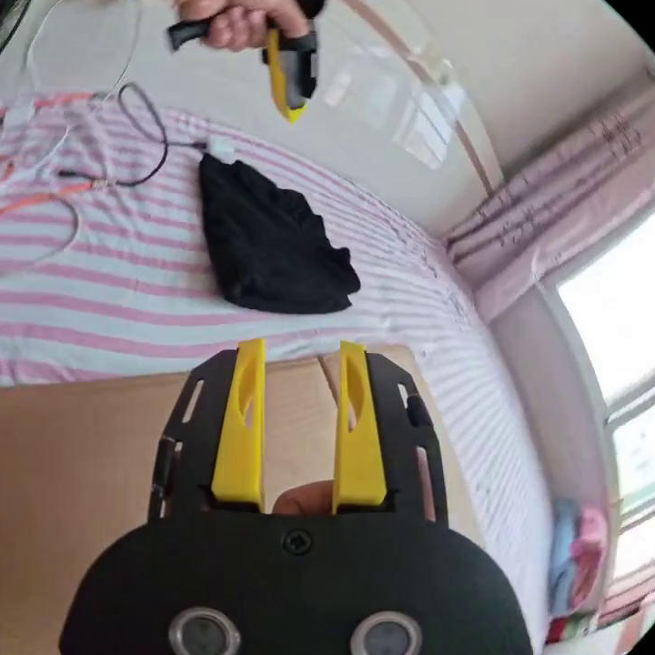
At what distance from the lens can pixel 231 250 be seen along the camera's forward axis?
33.2 cm

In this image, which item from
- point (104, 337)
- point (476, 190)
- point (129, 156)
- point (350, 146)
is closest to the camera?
point (104, 337)

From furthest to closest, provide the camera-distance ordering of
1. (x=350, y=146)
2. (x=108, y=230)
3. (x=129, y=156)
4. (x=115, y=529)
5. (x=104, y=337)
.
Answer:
(x=350, y=146), (x=129, y=156), (x=108, y=230), (x=104, y=337), (x=115, y=529)

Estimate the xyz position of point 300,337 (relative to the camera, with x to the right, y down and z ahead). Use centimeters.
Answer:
(-3.7, 1.3, 34.9)

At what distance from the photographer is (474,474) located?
1.491 feet

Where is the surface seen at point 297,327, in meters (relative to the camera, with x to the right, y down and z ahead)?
(-0.041, 0.000, 0.357)

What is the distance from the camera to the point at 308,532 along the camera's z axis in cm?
4.3

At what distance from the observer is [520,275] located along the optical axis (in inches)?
50.52

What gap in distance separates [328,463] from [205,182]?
1.539 feet

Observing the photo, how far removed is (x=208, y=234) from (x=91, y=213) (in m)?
0.17

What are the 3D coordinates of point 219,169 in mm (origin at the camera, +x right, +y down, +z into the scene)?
(-196, -307, 409)

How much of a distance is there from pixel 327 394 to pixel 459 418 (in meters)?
0.40

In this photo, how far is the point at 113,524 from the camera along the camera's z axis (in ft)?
0.35

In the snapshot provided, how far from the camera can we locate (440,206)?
124.0cm

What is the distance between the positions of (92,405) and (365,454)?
22.1 cm

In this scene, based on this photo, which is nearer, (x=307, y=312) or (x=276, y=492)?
(x=276, y=492)

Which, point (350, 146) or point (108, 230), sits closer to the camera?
point (108, 230)

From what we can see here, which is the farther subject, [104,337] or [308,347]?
[308,347]

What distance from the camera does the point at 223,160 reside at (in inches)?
16.89

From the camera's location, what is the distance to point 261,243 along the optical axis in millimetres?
393

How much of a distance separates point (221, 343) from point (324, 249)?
31.3cm

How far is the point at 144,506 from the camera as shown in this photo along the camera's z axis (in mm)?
134

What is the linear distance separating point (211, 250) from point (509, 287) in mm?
1629
